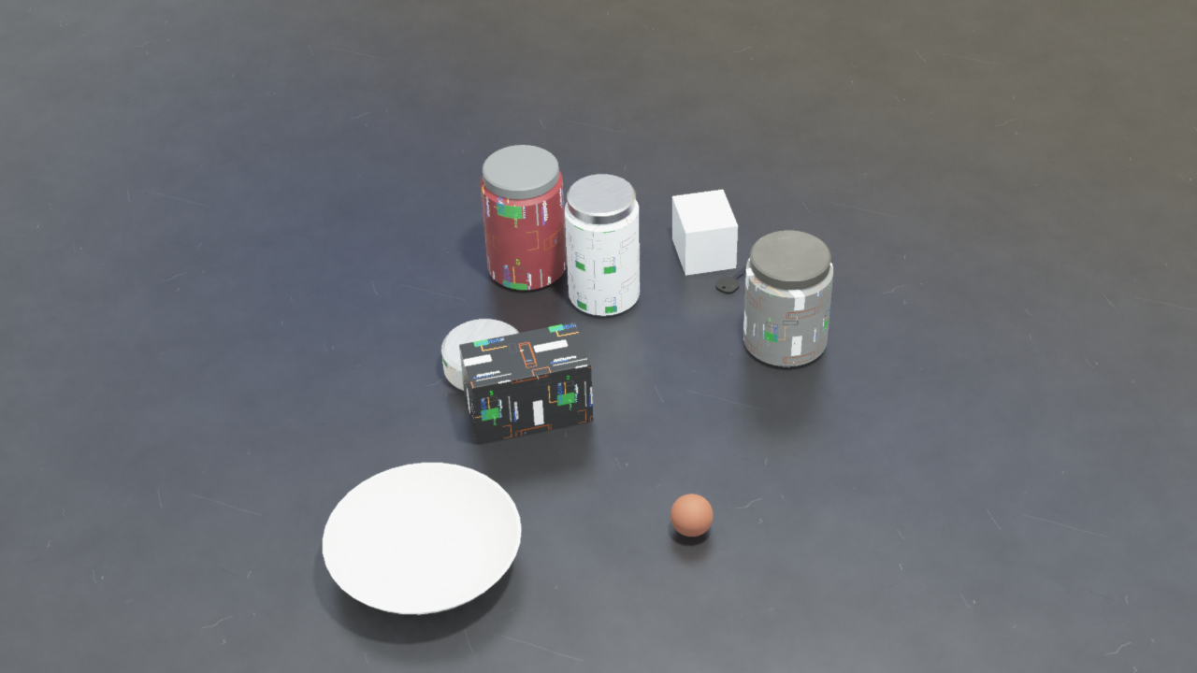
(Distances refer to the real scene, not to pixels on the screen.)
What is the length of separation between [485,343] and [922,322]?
18.76 inches

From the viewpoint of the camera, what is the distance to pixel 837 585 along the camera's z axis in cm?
152.9

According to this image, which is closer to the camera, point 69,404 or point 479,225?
point 69,404

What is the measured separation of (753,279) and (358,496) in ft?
1.478

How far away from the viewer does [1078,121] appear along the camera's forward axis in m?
2.060

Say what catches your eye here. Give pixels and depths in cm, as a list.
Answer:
- box (704,232): 182.4 cm
- bowl (422,537): 157.9 cm

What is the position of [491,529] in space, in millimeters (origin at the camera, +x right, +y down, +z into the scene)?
(-100, 181, 1571)

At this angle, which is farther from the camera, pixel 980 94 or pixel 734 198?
pixel 980 94

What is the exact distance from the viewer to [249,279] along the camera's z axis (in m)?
1.874

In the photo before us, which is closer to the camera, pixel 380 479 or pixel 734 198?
pixel 380 479

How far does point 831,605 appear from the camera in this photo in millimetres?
1512

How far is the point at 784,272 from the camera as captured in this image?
167.3cm

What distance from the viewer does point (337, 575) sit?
1.507 m

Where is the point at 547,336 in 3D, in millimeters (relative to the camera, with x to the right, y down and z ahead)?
(-51, 0, 1673)

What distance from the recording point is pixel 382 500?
1593mm

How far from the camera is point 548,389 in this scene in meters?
1.648

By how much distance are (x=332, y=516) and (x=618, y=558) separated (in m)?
0.269

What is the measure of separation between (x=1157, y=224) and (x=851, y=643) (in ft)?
2.343
